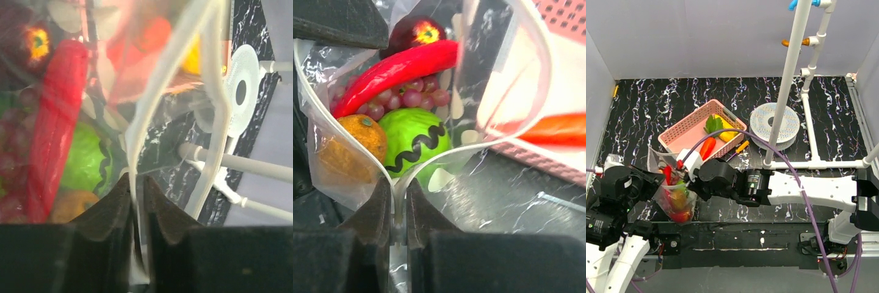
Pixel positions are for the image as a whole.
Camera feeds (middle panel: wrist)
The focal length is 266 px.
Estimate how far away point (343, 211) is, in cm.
33.8
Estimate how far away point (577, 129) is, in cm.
31.0
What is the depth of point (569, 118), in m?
0.315
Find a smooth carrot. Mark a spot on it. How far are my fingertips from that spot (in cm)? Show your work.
Where the fingertips would meet: at (399, 183), depth ≈ 14.9 cm
Smooth carrot: at (580, 129), depth ≈ 30.9 cm
Forward = object depth - fingertip depth = 30.9 - 14.9 = 16.0 cm
Right of the fingertips ≈ 21.1 cm
Down from the fingertips ≈ -4.2 cm
Distance = sqrt(forward^2 + right^2 + down^2) = sqrt(16.0^2 + 21.1^2 + (-4.2)^2) = 26.8 cm
